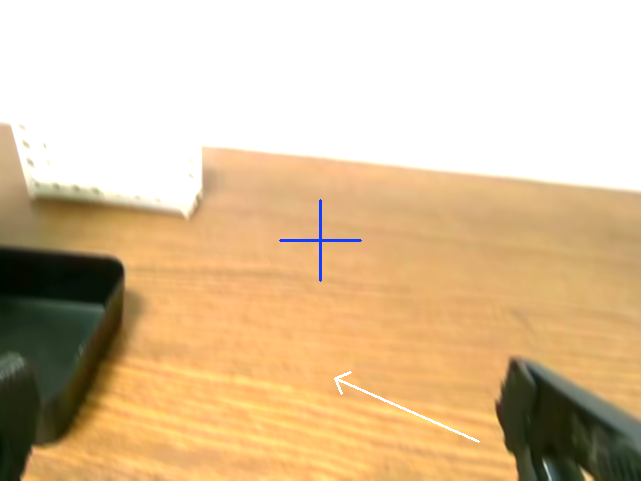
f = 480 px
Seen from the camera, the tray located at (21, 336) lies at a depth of 31.9 centimetres.
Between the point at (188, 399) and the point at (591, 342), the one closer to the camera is the point at (188, 399).
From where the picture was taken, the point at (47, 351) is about 31.1 centimetres away.
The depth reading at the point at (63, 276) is 34.1 centimetres.
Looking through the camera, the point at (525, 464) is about 9.5 centimetres away.
